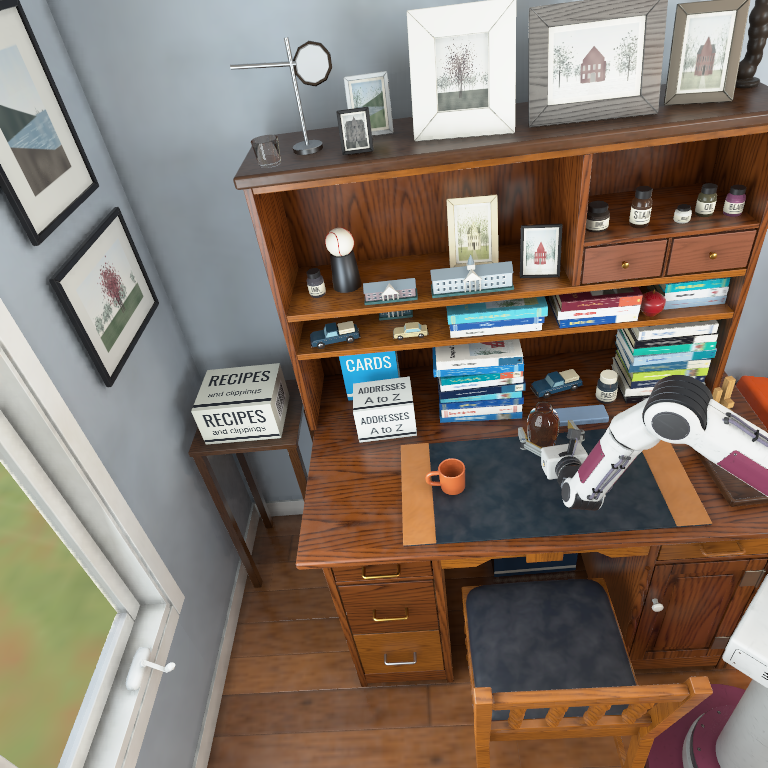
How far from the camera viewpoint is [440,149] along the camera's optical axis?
4.127ft

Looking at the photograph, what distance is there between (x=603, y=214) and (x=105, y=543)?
1.468 meters

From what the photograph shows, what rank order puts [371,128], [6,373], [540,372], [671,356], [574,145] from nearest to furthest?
[6,373]
[574,145]
[371,128]
[671,356]
[540,372]

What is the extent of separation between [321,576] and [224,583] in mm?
373

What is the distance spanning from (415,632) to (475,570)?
56.8 centimetres

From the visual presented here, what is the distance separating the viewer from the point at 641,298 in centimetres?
149.0

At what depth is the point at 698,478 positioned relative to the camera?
147.3 cm

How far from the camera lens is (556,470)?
1.387m

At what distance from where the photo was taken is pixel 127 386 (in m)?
1.576

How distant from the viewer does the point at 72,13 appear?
4.554 feet

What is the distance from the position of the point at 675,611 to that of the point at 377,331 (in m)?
1.143

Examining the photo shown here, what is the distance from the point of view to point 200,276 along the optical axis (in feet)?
5.995

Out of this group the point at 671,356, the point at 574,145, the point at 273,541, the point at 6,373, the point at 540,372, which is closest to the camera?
the point at 6,373

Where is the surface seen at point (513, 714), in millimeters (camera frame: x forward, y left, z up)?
(1169, -257, -657)

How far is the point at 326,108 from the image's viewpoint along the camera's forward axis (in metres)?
1.518

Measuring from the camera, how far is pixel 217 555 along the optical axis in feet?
6.834

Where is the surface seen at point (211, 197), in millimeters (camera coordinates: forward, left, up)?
(1668, 489, 529)

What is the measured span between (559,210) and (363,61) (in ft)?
2.023

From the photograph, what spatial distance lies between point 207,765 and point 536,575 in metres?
1.259

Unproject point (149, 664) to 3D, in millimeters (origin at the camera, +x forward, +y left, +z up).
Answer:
(1494, 595, -712)

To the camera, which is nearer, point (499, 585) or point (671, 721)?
point (671, 721)

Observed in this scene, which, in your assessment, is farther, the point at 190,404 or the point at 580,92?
the point at 190,404

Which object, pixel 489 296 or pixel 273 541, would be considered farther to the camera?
pixel 273 541
